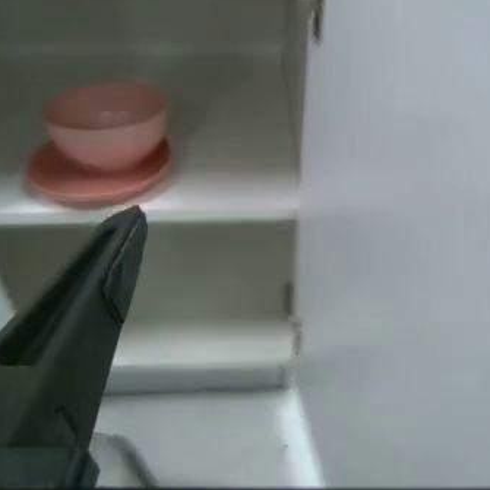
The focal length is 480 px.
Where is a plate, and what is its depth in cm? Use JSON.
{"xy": [95, 176], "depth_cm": 54.0}
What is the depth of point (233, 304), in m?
0.767
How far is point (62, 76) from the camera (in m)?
0.742
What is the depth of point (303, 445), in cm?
73.5
